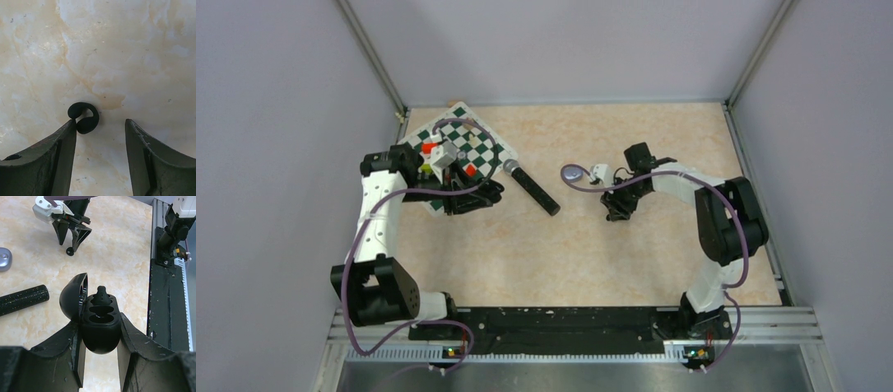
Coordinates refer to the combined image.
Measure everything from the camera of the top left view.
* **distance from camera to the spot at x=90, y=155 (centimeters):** 16.5
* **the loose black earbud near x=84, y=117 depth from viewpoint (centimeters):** 15.5
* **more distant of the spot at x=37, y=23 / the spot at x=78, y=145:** spot at x=78, y=145
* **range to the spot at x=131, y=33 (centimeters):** 13.0
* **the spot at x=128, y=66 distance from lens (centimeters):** 13.7
